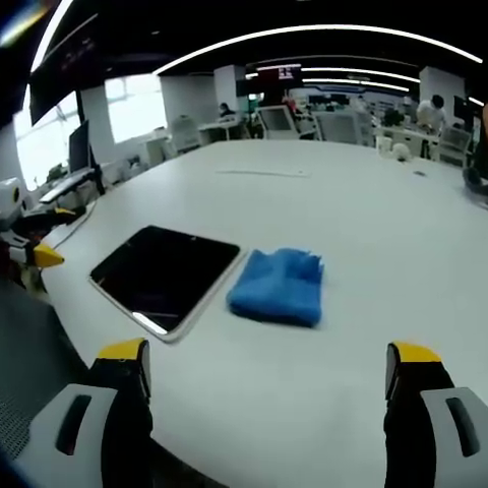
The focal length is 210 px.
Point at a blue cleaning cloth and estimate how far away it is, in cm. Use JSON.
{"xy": [277, 289], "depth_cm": 20.7}
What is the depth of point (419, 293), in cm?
20.1
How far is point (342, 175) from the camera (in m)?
0.528
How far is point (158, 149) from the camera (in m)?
3.911
